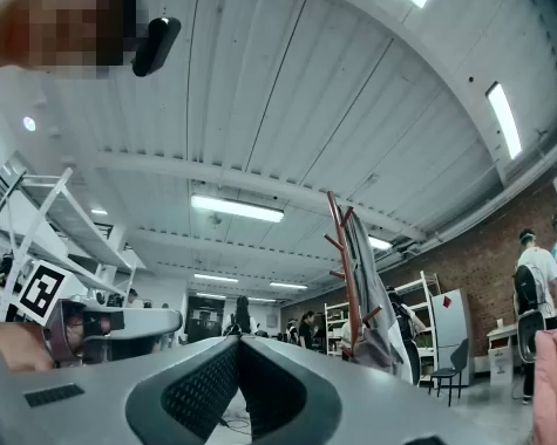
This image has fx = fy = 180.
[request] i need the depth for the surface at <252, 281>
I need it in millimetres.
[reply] It's about 4490 millimetres away.
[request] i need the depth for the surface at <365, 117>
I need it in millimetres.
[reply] It's about 1683 millimetres away.
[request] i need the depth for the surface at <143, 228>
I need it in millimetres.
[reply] It's about 2976 millimetres away.
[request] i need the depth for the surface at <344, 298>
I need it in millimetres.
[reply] It's about 4804 millimetres away.
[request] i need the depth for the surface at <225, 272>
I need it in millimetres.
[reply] It's about 4595 millimetres away.
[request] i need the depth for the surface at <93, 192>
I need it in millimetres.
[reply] It's about 1776 millimetres away.
